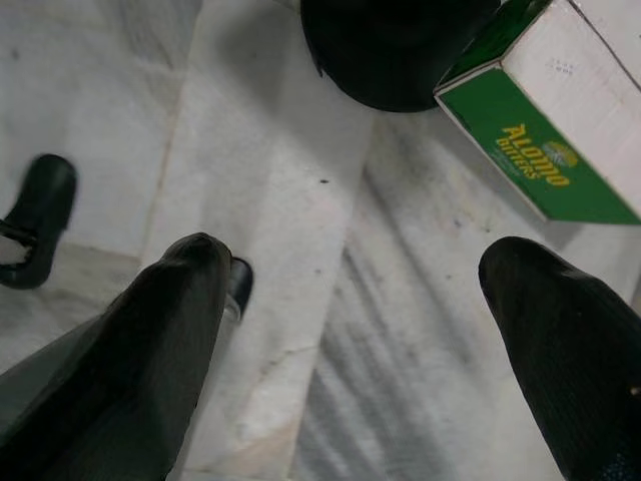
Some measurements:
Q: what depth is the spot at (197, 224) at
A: 23.5 inches.
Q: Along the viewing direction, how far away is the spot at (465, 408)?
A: 25.4 inches.
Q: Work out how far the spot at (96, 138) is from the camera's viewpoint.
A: 22.7 inches.
